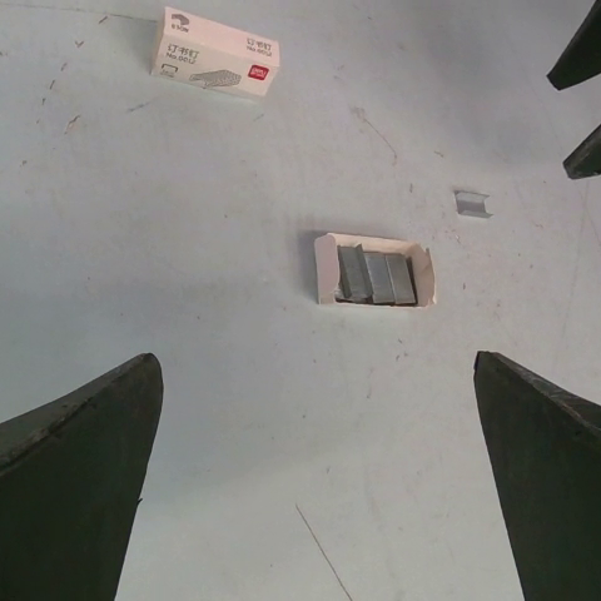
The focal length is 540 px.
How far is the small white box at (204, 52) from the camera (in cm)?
23.7
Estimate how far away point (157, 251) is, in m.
0.23
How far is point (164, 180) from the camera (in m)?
0.24
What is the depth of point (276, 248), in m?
0.26
